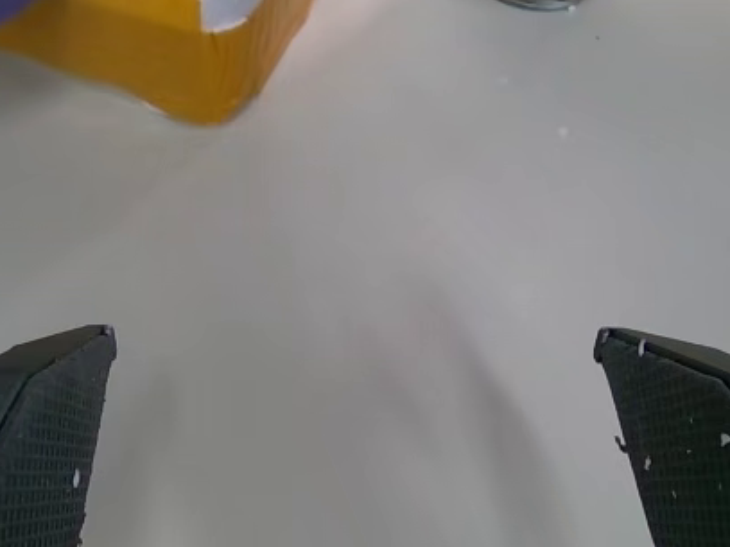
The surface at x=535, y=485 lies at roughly 6 inches from the camera.
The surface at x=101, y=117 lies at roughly 8 inches from the camera.
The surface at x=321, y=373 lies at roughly 6 inches from the camera.
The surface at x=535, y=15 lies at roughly 10 inches from the camera.
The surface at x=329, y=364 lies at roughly 6 inches from the camera.
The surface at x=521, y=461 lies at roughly 6 inches from the camera.
